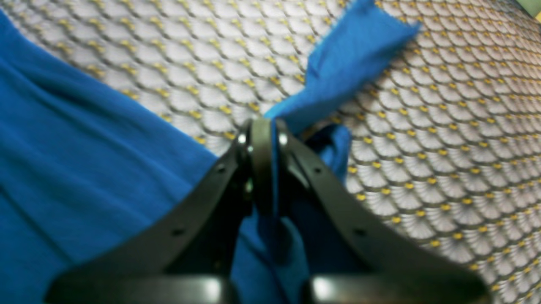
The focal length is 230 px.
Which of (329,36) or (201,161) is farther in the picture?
(329,36)

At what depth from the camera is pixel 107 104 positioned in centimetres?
19.5

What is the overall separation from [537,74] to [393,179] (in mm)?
317

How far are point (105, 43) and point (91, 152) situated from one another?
116mm

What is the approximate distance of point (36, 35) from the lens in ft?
0.70

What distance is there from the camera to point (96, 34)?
0.23m

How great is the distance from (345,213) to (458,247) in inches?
9.06

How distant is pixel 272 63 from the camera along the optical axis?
0.25 meters

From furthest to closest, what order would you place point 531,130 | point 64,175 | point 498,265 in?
point 531,130 > point 498,265 > point 64,175

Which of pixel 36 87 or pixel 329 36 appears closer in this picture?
pixel 36 87

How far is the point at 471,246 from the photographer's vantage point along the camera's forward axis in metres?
0.22

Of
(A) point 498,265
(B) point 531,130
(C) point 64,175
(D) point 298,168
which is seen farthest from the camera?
(B) point 531,130

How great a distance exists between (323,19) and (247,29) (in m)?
0.10

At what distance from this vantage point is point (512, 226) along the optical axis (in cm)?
23.3

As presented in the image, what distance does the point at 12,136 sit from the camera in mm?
175

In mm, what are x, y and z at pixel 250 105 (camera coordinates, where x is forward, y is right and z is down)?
(228, -21, -46)

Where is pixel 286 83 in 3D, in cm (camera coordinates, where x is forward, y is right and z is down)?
(24.4, 1.7, -7.3)

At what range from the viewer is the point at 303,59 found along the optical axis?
0.26 m

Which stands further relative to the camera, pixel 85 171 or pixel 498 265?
pixel 498 265

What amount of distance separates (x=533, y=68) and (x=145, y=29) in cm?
52.4

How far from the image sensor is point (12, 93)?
0.19m

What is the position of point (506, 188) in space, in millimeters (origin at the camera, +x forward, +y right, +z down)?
(248, 256, 39)

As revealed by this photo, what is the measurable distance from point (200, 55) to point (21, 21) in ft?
0.56
